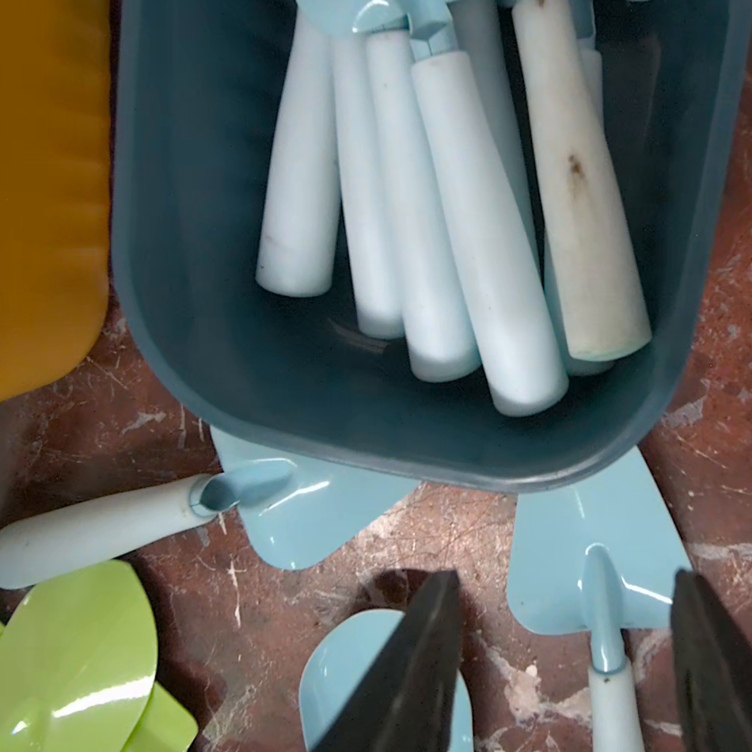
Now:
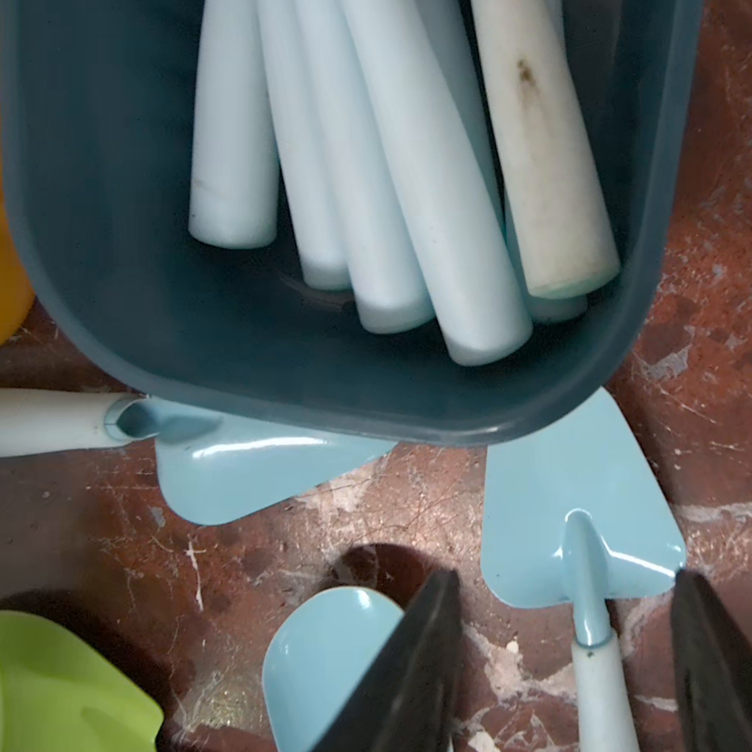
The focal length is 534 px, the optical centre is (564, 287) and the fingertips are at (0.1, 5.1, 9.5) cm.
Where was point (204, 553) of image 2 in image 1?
[245, 572]
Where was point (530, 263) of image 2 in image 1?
[573, 330]
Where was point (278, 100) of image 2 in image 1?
[349, 174]
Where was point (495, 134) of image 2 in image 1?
[545, 215]
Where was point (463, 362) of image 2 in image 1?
[507, 413]
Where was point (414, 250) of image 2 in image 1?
[467, 313]
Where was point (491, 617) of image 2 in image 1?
[512, 641]
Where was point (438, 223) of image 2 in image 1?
[492, 293]
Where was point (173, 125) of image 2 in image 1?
[247, 185]
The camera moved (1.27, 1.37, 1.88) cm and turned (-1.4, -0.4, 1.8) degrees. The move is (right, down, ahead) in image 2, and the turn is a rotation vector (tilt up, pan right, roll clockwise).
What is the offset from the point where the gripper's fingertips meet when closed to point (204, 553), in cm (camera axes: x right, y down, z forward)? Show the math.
Same point in image 1: (245, 572)
Lens distortion: small
Without the rotation = (245, 572) rotated by (1.4, 0.4, -1.8) degrees = (263, 564)
Disparity in x = 263 - 204 = 59 px
Pixels from centre = 263 - 564 = -301 px
Depth = (focal length · move right - pixels from centre · move ahead) / disparity = (534 · 1.27 - (-301) · 1.88) / 59 = (678.18 - (-565.88)) / 59 = 1244.06 / 59 = 21.1 cm
Right of the camera ≈ -14.3 cm
Down from the camera ≈ 9.7 cm
From the fingertips = (right, down, depth) - fingertips = (-14.3, 9.7, 21.1) - (0.1, 5.1, 9.5) = (-14.4, 4.6, 11.6) cm
Between the fingers? no
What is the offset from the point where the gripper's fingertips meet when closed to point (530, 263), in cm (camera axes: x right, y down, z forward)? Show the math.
Same point in image 1: (573, 330)
Lens distortion: small, but non-square pixels can throw off triangulation
Estimated depth ≈ 13.6 cm
Right of the camera = (x - centre x) · depth / focal length = (530 - 564) · 13.6 / 534 = -0.9 cm
Down from the camera = (y - centre y) · depth / focal length = (263 - 287) · 13.6 / 534 = -0.6 cm
From the fingertips = (right, down, depth) - fingertips = (-0.9, -0.6, 13.6) - (0.1, 5.1, 9.5) = (-1.0, -5.7, 4.1) cm
Between the fingers? no
